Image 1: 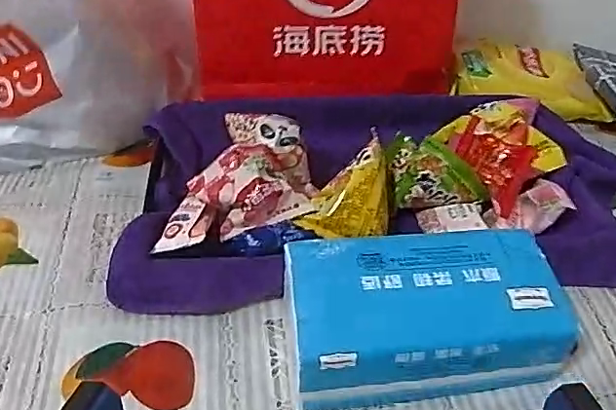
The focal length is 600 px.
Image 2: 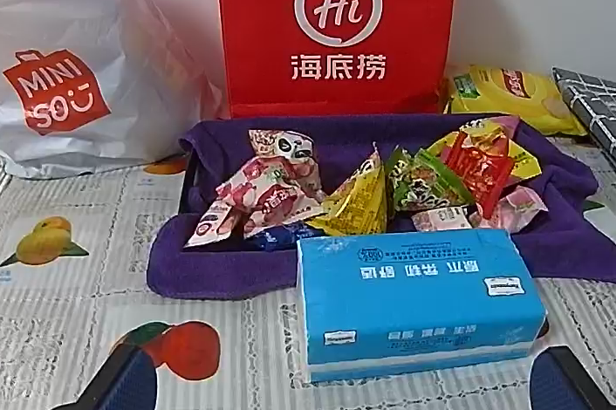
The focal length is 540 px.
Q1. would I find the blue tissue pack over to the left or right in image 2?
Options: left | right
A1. right

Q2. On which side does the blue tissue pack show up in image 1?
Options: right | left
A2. right

